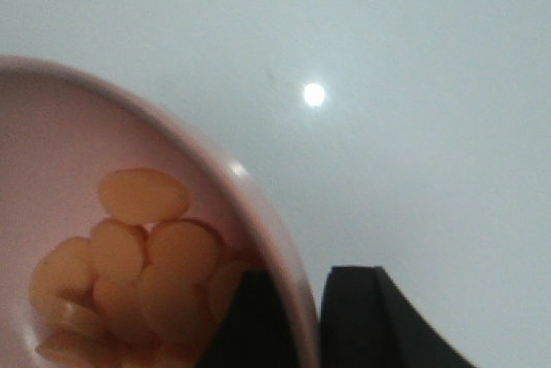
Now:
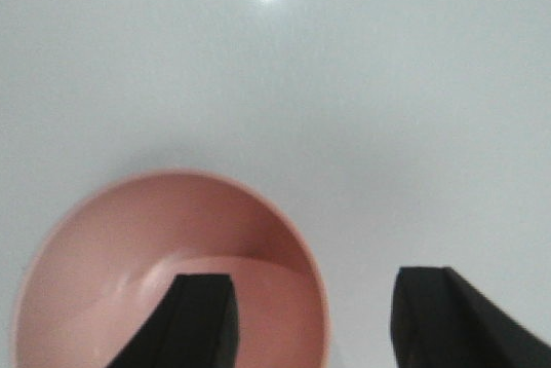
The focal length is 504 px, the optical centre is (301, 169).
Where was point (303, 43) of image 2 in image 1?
[458, 172]
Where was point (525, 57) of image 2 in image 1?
out of view
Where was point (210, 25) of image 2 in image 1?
[369, 151]
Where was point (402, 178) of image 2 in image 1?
out of view
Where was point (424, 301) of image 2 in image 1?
on the gripper
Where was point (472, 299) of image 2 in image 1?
on the gripper
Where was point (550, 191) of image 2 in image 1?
out of view
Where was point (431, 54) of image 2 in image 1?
out of view
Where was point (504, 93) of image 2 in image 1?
out of view
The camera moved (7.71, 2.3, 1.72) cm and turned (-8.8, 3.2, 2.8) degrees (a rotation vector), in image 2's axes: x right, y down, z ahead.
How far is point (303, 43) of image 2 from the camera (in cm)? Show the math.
Match in image 1: (458, 172)
Lens distortion: small
Without the rotation = (458, 172) rotated by (8.8, -3.2, -2.8) degrees = (427, 88)
Parallax in x = 427 - 303 = 124 px
Pixels from centre = 427 - 301 = 126 px
Depth = (focal length * move right - pixels from centre * move ahead) / parallax = (504 * 7.71 - 126 * 1.72) / 124 = (3885.84 - 216.72) / 124 = 3669.12 / 124 = 29.6 cm
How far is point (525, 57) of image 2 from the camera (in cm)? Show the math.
Match in image 1: out of view, so can't triangulate
Estimated depth: about 29.0 cm
